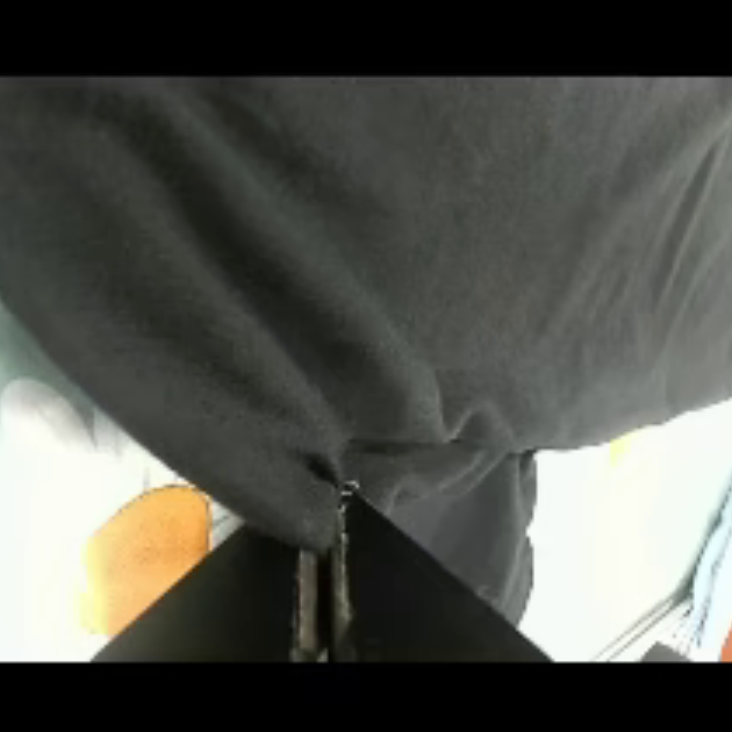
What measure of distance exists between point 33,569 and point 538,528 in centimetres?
26.3

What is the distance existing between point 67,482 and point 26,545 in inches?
0.58

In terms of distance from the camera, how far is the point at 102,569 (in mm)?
183

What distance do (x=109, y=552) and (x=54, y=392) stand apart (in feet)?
0.147

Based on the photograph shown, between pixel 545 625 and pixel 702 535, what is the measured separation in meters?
0.292

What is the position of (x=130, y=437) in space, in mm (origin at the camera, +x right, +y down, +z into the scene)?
(-48, 15, 169)

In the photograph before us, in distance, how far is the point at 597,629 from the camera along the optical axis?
0.540 metres

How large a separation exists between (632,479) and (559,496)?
101 millimetres

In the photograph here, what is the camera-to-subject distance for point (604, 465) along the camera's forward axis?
424 mm

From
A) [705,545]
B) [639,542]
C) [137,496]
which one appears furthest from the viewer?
[705,545]

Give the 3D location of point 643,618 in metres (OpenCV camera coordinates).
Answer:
(0.209, 0.191, 0.636)

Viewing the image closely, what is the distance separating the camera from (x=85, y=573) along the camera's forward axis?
17.9cm

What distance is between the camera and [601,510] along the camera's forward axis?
0.450 metres

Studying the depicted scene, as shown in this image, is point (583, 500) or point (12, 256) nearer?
point (12, 256)

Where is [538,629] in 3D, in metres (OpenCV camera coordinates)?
(0.091, 0.139, 0.443)

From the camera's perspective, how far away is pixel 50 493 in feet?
0.538

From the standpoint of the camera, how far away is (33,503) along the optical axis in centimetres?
16.2

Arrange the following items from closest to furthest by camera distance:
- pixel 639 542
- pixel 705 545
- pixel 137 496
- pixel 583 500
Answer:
pixel 137 496, pixel 583 500, pixel 639 542, pixel 705 545

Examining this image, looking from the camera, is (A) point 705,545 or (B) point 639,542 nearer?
(B) point 639,542

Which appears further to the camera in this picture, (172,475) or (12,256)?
(172,475)

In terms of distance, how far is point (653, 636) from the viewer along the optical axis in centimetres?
68.3

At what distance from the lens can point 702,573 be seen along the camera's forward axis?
72.9cm
